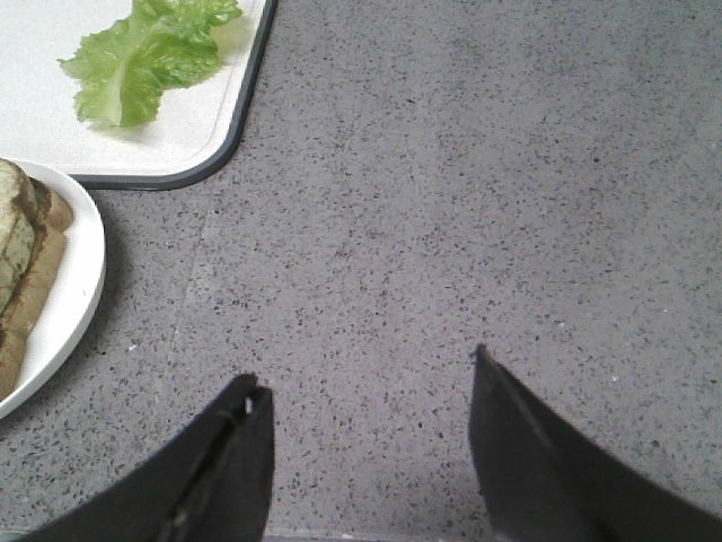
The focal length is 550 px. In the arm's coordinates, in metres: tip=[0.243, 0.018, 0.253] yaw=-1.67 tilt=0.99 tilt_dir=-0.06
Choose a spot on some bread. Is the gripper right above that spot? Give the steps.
Bread: pixel (36, 217)
Going straight down, the gripper lands at: (399, 540)
Offset right in the picture: about -0.191 m
Offset up in the picture: about 0.164 m
Picture right, in the arm's axes = (cos(yaw), sin(yaw)) = (cos(-1.67), sin(-1.67)) = (-0.099, -0.995)
Picture up, in the arm's axes = (-sin(yaw), cos(yaw)) = (0.995, -0.099)
Move = offset right * picture right + offset up * picture up = -0.191 * (-0.099, -0.995) + 0.164 * (0.995, -0.099) = (0.182, 0.174) m
Goal = tip + move = (0.243, 0.018) + (0.182, 0.174) = (0.425, 0.192) m
Length of the move = sqrt(0.182^2 + 0.174^2) = 0.252 m
Lined up (within 0.02 m)? 0.252 >= 0.02, so no
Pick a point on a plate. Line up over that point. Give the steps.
Plate: pixel (73, 296)
Going straight down, the gripper lands at: (399, 540)
Offset right in the picture: about -0.169 m
Offset up in the picture: about 0.123 m
Picture right, in the arm's axes = (cos(yaw), sin(yaw)) = (cos(-1.67), sin(-1.67)) = (-0.099, -0.995)
Picture up, in the arm's axes = (-sin(yaw), cos(yaw)) = (0.995, -0.099)
Move = offset right * picture right + offset up * picture up = -0.169 * (-0.099, -0.995) + 0.123 * (0.995, -0.099) = (0.139, 0.156) m
Goal = tip + move = (0.243, 0.018) + (0.139, 0.156) = (0.382, 0.174) m
Length of the move = sqrt(0.139^2 + 0.156^2) = 0.209 m
Lined up already (within 0.02 m)? 0.209 >= 0.02, so no
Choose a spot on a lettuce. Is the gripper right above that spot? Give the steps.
Lettuce: pixel (161, 47)
Going straight down, the gripper lands at: (399, 540)
Offset right in the picture: about -0.149 m
Offset up in the picture: about 0.315 m
Picture right, in the arm's axes = (cos(yaw), sin(yaw)) = (cos(-1.67), sin(-1.67)) = (-0.099, -0.995)
Picture up, in the arm's axes = (-sin(yaw), cos(yaw)) = (0.995, -0.099)
Move = offset right * picture right + offset up * picture up = -0.149 * (-0.099, -0.995) + 0.315 * (0.995, -0.099) = (0.328, 0.117) m
Goal = tip + move = (0.243, 0.018) + (0.328, 0.117) = (0.571, 0.135) m
Length of the move = sqrt(0.328^2 + 0.117^2) = 0.348 m
Lined up (within 0.02 m)? 0.348 >= 0.02, so no
